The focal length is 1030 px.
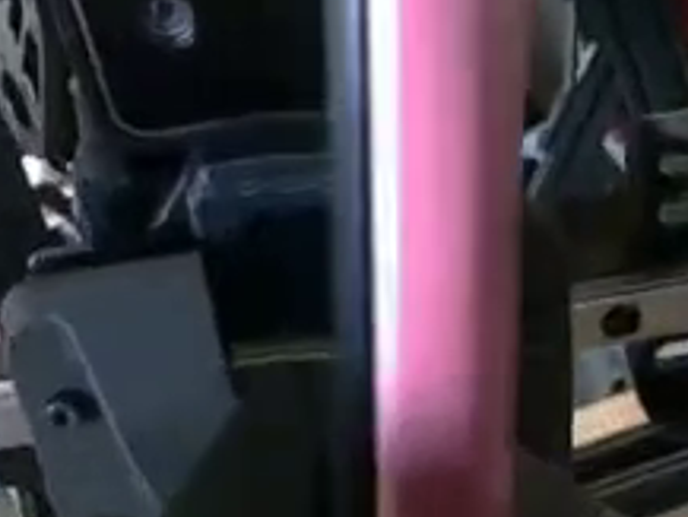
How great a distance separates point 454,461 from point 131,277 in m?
0.094

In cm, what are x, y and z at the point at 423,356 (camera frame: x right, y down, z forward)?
(0.5, 0.6, 6.4)

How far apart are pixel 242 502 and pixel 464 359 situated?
21mm

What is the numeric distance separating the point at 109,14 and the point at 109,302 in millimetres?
45

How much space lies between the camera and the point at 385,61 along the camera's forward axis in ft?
0.199

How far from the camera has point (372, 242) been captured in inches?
2.52

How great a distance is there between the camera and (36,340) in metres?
0.145

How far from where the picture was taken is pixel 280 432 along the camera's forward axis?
0.088m

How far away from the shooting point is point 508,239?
0.212 feet

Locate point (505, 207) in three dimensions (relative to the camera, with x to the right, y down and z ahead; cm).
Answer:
(1.0, -0.3, 6.4)

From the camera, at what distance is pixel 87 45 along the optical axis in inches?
6.24

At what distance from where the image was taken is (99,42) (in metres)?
0.158

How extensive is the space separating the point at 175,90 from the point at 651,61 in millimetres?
406

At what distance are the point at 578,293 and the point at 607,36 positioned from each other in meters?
0.380

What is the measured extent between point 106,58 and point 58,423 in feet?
0.188

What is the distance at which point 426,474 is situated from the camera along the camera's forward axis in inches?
2.54

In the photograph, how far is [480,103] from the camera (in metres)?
0.061

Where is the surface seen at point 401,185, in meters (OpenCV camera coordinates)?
(0.003, -0.004, 0.062)
